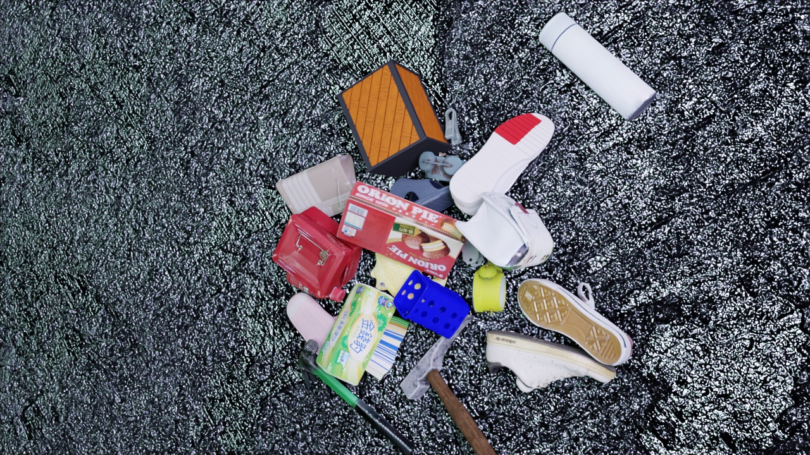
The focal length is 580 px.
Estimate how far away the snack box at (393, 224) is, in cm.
112.9
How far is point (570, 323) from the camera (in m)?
1.008
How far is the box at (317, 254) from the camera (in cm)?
125.1
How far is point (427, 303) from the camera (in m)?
1.102
